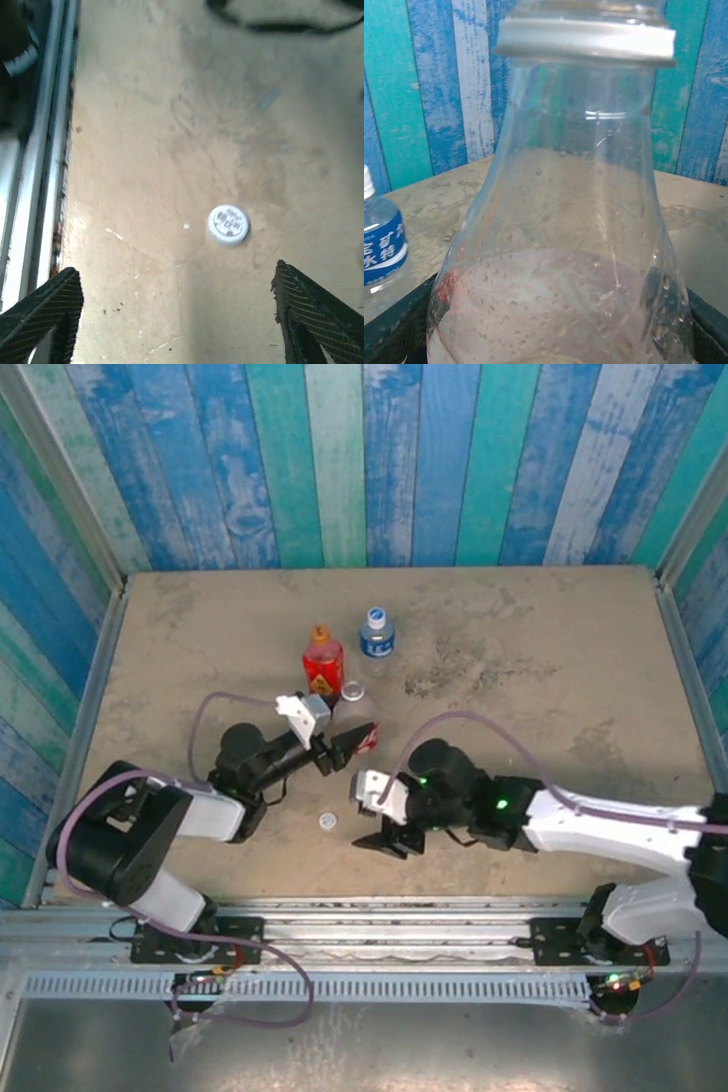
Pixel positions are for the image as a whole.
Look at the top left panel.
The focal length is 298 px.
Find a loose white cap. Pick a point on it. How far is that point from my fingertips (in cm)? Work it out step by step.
Where the fingertips would meet: pixel (177, 281), depth ≈ 9.6 cm
Loose white cap: pixel (228, 224), depth ≈ 21.8 cm
Ahead = object depth − fingertip depth = 21.8 − 9.6 = 12.2 cm
Right of the fingertips ≈ 3.9 cm
Down from the fingertips ≈ 0.0 cm
Straight-line distance = √(ahead² + right² + down²) = √(12.2² + 3.9² + 0.0²) = 12.8 cm
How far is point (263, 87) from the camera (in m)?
0.289
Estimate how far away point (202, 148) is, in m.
0.255
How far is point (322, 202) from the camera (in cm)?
23.5
